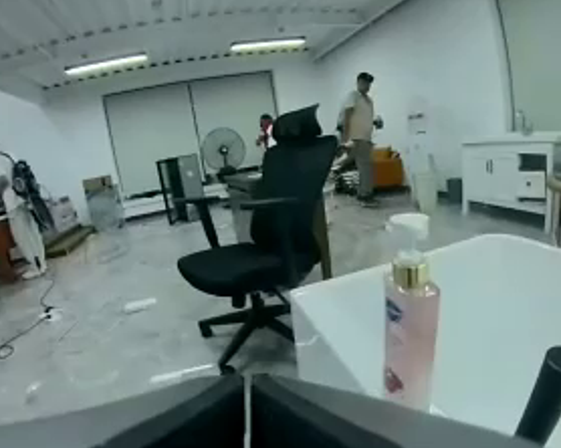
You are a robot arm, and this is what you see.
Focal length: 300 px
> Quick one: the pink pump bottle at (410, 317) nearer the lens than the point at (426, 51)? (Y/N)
Y
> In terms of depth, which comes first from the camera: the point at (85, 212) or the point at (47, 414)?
point at (47, 414)
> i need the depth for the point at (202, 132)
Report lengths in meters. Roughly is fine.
5.3
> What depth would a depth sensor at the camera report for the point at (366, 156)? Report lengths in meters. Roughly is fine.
3.9
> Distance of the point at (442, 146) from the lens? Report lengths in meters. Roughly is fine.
3.7
